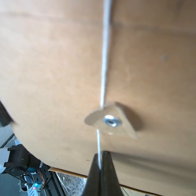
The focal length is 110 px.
<question>How far away is the riveted paper button @ [111, 120] from the hand's fingertips? No need to be exact. Write numbers in words.</question>
<answer>Five centimetres.</answer>
